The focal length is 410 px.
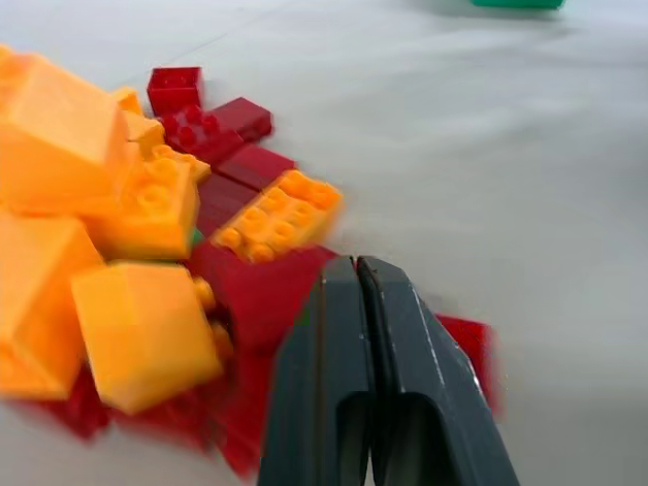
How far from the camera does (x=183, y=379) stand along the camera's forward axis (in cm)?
10.7

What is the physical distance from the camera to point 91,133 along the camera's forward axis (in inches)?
4.56

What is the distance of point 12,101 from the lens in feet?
0.33

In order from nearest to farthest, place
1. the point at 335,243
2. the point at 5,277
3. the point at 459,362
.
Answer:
the point at 459,362, the point at 5,277, the point at 335,243

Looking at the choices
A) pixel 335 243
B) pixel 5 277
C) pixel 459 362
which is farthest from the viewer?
pixel 335 243

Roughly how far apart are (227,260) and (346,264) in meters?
0.07

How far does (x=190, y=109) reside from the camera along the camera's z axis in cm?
20.3

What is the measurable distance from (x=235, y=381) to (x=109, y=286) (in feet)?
0.14

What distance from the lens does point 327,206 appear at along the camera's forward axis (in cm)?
17.2

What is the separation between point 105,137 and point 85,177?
1.5cm

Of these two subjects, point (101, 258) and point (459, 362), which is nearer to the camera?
point (459, 362)

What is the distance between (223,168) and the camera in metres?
0.19

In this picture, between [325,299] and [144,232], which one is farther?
[144,232]

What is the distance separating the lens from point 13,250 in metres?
0.11

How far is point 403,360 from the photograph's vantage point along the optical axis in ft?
0.20

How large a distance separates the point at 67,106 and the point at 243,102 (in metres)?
0.13

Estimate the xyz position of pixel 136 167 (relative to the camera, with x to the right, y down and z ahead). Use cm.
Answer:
(-6.5, -2.6, 14.0)

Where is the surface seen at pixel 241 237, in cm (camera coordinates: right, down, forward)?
(-3.1, -0.2, 15.6)

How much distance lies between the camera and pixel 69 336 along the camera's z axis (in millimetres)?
111

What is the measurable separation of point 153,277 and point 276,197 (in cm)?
6.7

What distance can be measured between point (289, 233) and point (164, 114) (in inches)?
5.20

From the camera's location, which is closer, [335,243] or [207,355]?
[207,355]

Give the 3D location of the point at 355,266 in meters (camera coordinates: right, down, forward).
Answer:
(0.007, 0.005, 0.085)
